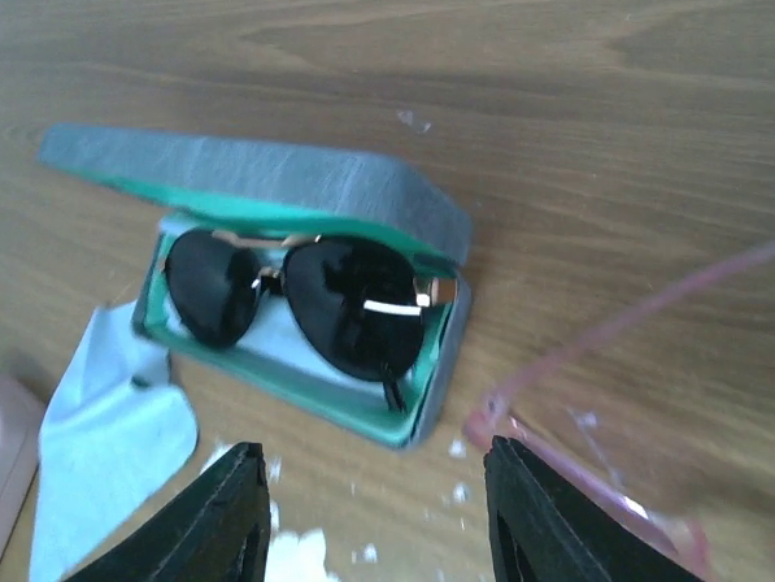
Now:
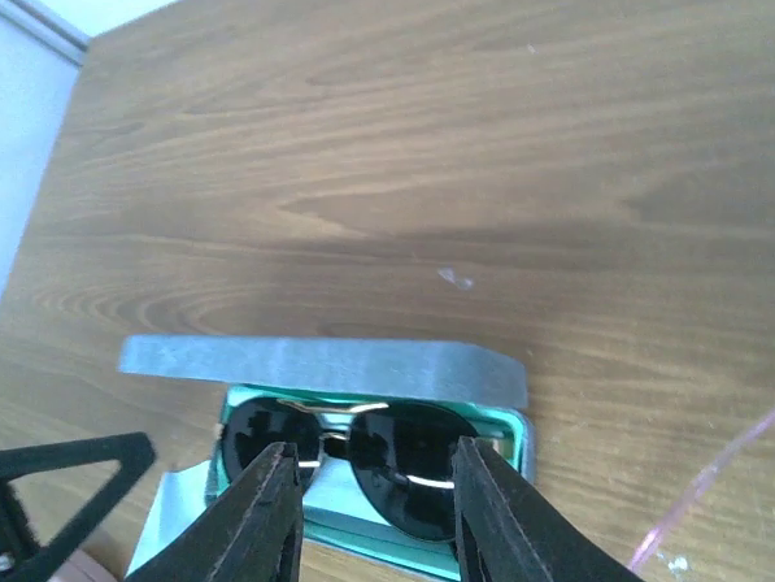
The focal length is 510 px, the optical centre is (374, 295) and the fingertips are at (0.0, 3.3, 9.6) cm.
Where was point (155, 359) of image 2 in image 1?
[71, 151]
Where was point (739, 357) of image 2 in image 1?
[696, 218]
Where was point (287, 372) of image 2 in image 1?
[202, 172]
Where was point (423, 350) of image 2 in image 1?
[344, 159]
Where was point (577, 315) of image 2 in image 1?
[534, 165]
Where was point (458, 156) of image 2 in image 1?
out of view
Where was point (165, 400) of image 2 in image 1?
[104, 237]
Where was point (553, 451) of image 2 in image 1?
[486, 306]
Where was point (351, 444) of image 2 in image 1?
[288, 281]
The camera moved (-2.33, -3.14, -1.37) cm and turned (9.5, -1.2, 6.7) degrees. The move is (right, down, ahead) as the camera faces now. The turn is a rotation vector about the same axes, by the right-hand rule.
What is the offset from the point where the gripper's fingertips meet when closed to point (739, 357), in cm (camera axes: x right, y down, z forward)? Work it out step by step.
In image 1: (696, 218)
Lens distortion: small
With the camera's turn undone = (696, 218) rotated by (-9.5, 1.2, -6.7) degrees = (699, 265)
Shift in y = 265 - 357 = -92 px
Pixels from centre = 265 - 295 = -30 px
Depth = (focal length × move down - pixels from centre × move ahead) / shift = (510 × (-3.14) - (-30) × (-1.37)) / (-92) = (-1601.4 - 41.1) / (-92) = -1642.5 / (-92) = 17.9 cm
Right of the camera ≈ 13.0 cm
Down from the camera ≈ 2.2 cm
From the fingertips = (right, down, depth) - fingertips = (13.0, 2.2, 17.9) - (0.0, 3.3, 9.6) = (13.0, -1.1, 8.3) cm
Would the fingertips close on that exact spot? no
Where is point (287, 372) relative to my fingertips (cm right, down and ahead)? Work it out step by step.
In image 1: (202, 172)
Lens distortion: small
With the camera's turn undone = (202, 172) rotated by (-9.5, 1.2, -6.7) degrees = (210, 279)
Shift in y = 279 - 372 = -93 px
Pixels from centre = 279 - 295 = -16 px
Depth = (focal length × move down - pixels from centre × move ahead) / shift = (510 × (-3.14) - (-16) × (-1.37)) / (-93) = (-1601.4 - 21.92) / (-93) = -1623.32 / (-93) = 17.5 cm
Right of the camera = (x - centre x) × depth / focal length = (287 - 374) × 17.5 / 510 = -3.0 cm
Down from the camera = (y - centre y) × depth / focal length = (372 - 295) × 17.5 / 510 = 2.6 cm
From the fingertips = (right, down, depth) - fingertips = (-3.0, 2.6, 17.5) - (0.0, 3.3, 9.6) = (-3.0, -0.7, 7.9) cm
Would the fingertips close on that exact spot? no
